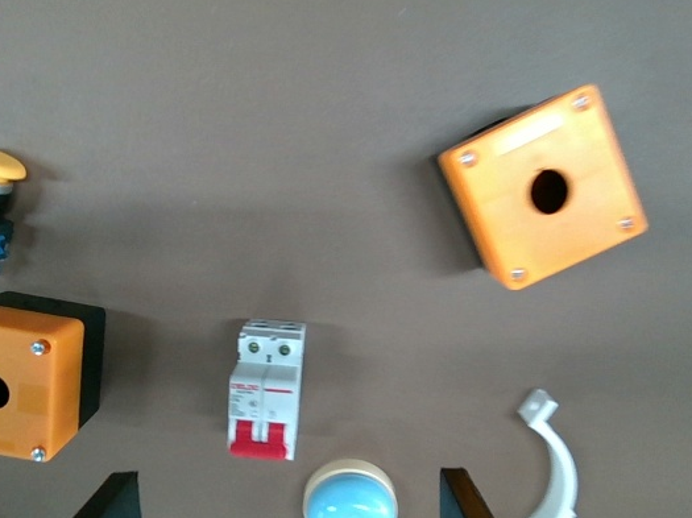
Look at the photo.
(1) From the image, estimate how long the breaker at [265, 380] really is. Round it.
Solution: 8 centimetres
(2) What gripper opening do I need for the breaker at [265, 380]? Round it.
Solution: 4 centimetres
